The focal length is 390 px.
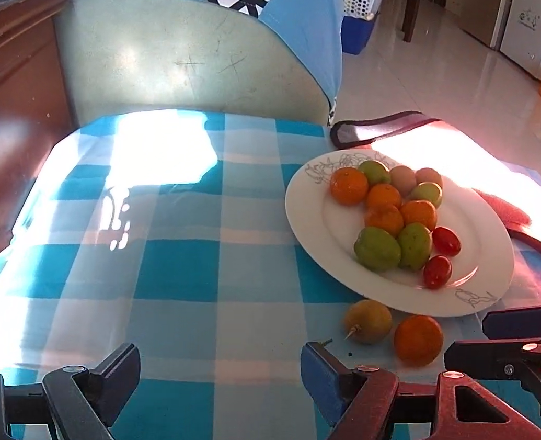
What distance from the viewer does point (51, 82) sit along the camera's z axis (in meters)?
0.346

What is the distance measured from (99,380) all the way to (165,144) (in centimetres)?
32.6

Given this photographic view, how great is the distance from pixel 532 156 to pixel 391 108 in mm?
617

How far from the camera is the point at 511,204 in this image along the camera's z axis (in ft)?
1.094

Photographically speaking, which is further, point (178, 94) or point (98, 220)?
point (178, 94)

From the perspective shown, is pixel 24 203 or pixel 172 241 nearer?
pixel 172 241

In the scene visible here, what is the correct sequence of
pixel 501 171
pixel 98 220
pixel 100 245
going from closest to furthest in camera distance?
pixel 100 245 → pixel 98 220 → pixel 501 171

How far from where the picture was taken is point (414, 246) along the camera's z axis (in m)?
0.268

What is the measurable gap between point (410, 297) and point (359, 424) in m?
0.191

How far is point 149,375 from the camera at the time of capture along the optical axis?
0.203 metres

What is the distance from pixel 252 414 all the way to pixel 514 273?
0.848ft

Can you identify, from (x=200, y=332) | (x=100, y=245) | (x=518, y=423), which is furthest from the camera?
(x=100, y=245)

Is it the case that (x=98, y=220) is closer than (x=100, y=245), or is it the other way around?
(x=100, y=245)

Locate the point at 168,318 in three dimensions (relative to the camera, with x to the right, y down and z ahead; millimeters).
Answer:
(-64, 62, 234)

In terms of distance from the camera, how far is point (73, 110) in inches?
16.57

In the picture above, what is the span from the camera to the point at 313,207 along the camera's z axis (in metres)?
0.316

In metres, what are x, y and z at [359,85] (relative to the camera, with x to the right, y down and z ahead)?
(0.353, -0.521, 1.427)

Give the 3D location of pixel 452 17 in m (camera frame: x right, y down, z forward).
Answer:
(1.792, -1.964, 3.105)

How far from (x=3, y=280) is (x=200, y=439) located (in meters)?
0.192

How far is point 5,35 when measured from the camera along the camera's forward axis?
0.227 metres

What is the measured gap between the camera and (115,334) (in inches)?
8.68

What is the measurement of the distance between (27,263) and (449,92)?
175.1cm

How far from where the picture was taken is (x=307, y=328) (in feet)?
0.786
